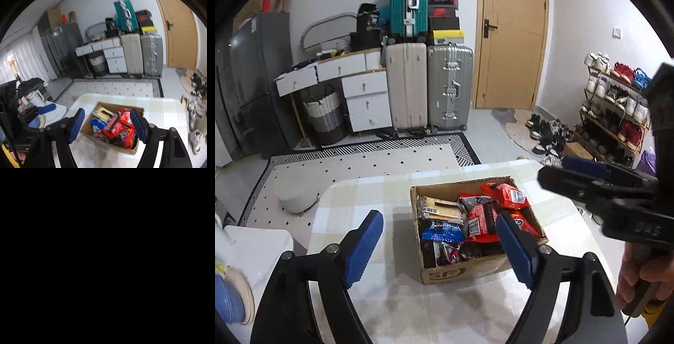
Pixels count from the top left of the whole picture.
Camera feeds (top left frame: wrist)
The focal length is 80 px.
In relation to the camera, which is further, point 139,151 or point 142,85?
point 142,85

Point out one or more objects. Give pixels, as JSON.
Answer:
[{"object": "box", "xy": [90, 133]}]

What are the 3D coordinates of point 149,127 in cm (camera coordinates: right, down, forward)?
(4.7, 4.4, 6.5)

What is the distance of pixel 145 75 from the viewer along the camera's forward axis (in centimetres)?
127.6

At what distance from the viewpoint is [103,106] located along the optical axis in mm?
333

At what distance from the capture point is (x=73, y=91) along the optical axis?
1.216 meters

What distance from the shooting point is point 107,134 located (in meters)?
0.204

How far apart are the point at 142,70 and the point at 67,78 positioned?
2.193m

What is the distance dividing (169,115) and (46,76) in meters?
3.799

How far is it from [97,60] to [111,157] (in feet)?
5.029

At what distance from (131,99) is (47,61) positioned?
3101 mm

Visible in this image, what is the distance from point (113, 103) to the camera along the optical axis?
43.7cm

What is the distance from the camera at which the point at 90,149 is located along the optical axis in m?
0.247

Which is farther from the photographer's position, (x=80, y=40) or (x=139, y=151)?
(x=80, y=40)

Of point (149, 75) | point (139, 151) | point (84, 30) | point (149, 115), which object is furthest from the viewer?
point (84, 30)

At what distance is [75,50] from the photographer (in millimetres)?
1665

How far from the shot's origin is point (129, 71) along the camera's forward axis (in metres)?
1.399

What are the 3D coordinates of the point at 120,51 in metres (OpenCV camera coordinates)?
(0.274, -0.548, 1.237)
